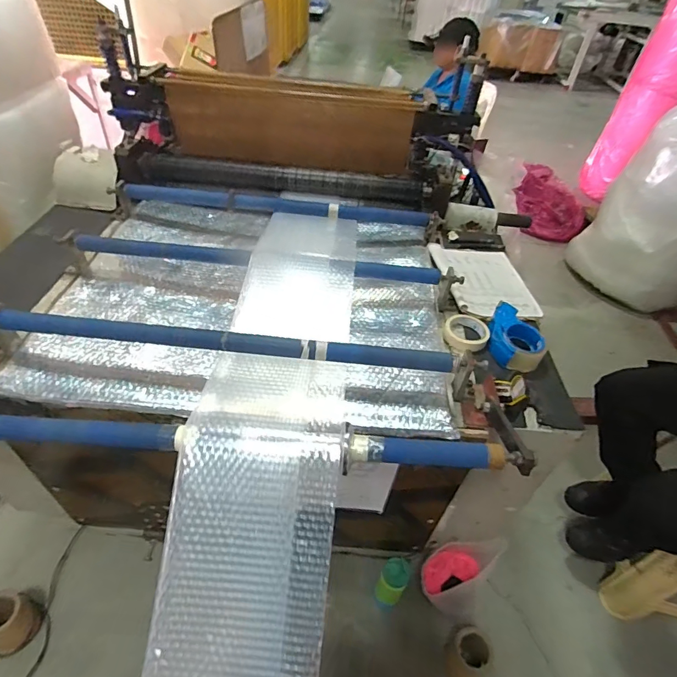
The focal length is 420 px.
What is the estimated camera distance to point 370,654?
1.16 m

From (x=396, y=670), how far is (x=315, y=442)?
0.90 m

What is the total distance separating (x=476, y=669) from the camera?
3.310 feet

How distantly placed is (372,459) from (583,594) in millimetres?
1178

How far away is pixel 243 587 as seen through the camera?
1.873 feet

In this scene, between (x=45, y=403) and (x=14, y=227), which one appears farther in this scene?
(x=14, y=227)

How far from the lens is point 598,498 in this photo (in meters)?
1.29

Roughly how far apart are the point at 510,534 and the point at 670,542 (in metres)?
0.47

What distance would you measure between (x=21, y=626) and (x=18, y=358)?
83.4 centimetres

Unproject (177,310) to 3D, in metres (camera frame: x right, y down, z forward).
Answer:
(-0.356, -0.062, 0.929)

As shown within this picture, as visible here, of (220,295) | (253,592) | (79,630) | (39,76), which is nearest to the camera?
(253,592)

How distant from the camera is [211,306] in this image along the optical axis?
3.133 feet

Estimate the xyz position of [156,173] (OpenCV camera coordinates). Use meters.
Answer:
(-0.535, -0.483, 1.236)

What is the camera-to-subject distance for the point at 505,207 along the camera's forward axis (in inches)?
79.28

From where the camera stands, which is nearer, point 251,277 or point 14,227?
point 251,277

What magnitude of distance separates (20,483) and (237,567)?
3.634ft

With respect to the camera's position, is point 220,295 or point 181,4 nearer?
point 220,295

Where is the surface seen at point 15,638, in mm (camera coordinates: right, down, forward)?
(-847, 786, 1102)

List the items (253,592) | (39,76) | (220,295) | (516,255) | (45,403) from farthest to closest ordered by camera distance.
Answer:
1. (516,255)
2. (39,76)
3. (220,295)
4. (45,403)
5. (253,592)

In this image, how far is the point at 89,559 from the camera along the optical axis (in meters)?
1.25

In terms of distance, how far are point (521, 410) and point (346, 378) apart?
0.34m

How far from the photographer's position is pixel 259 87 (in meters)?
1.24

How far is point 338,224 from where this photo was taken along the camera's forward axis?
3.734ft
